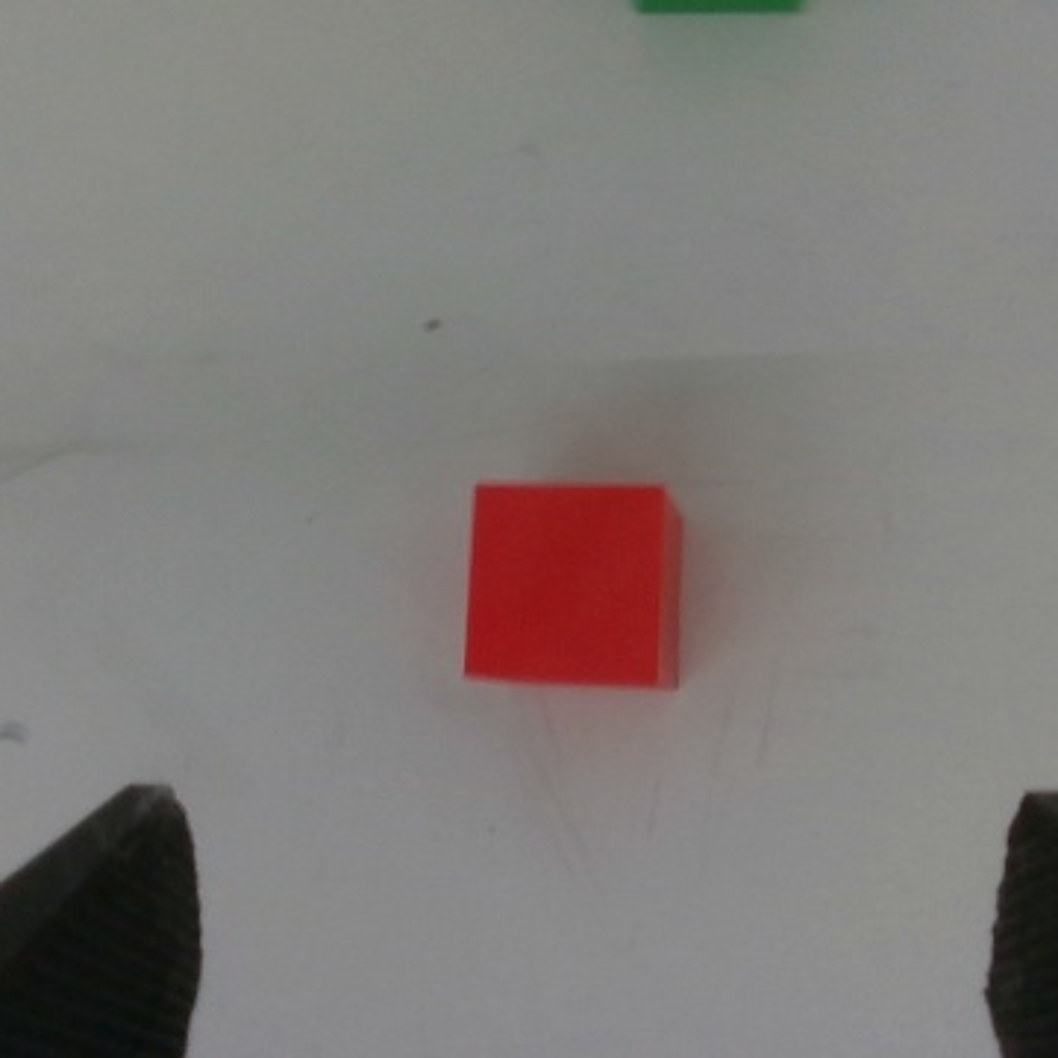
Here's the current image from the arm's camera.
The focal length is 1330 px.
- What would you say the width of the red cube is?
Options: 20.4 cm | 40.4 cm | 10.3 cm | 5.2 cm
- 5.2 cm
